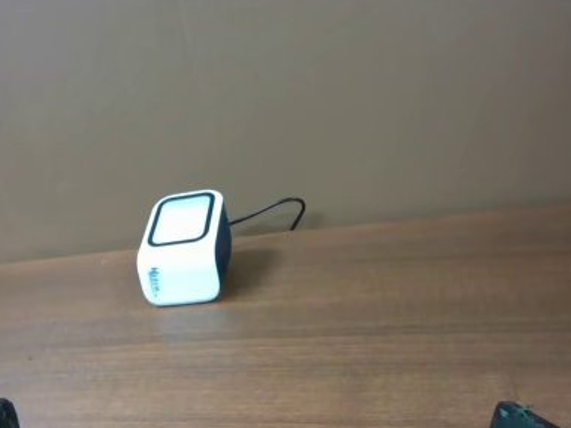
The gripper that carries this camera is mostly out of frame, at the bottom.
**Question:** The white barcode scanner near (x=187, y=240), left or right of the fingertips, and how much? Report lengths in mm. Roughly is fine.
**Answer:** left by 75

**Question:** How far away does the white barcode scanner near (x=187, y=240) sit from the point where this was shot? Report lengths in mm. Roughly is fine.
**Answer:** 524

